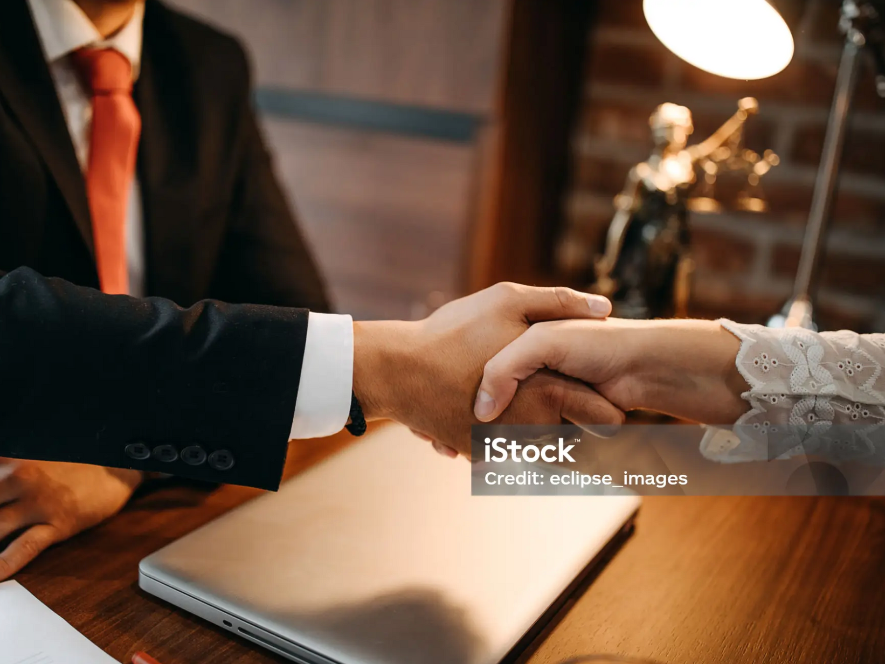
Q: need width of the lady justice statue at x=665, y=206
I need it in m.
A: 0.15 m
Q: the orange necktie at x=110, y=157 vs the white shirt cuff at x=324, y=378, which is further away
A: the orange necktie
